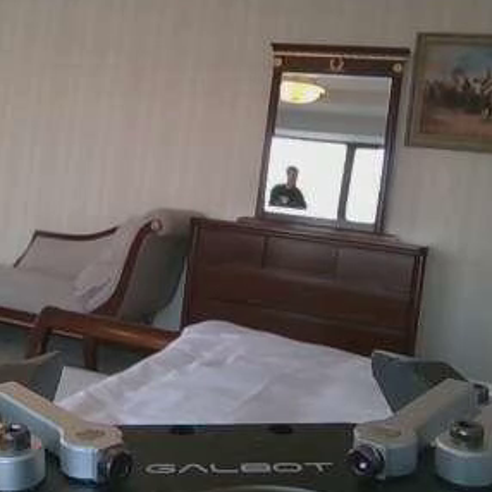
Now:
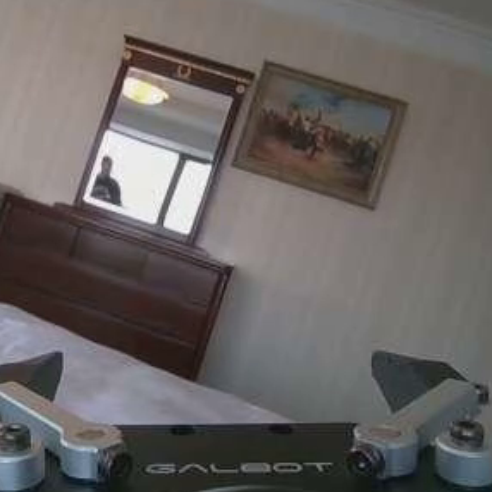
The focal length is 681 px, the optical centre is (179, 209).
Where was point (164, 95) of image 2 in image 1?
[320, 91]
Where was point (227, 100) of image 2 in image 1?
[387, 81]
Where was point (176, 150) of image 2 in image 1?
[346, 142]
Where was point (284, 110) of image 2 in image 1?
[449, 78]
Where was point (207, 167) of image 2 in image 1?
[380, 152]
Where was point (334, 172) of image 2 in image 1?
out of view
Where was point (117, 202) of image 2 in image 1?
[300, 205]
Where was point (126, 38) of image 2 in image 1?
[273, 47]
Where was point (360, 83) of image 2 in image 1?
out of view
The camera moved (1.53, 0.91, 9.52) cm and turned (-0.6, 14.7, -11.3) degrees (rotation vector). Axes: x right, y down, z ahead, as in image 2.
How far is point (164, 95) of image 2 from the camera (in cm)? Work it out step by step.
In image 1: (320, 91)
Lens distortion: small
Without the rotation = (320, 91) rotated by (0.6, -14.7, 11.3) degrees = (165, 99)
Shift in y = 99 − 95 = 4 px, too small to triangulate
Depth ≈ 367.6 cm
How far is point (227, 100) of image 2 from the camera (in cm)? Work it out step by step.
In image 1: (387, 81)
Lens distortion: small
Without the rotation = (387, 81) rotated by (0.6, -14.7, 11.3) degrees = (228, 104)
Shift in y = 104 − 100 = 4 px, too small to triangulate
Depth ≈ 365.4 cm
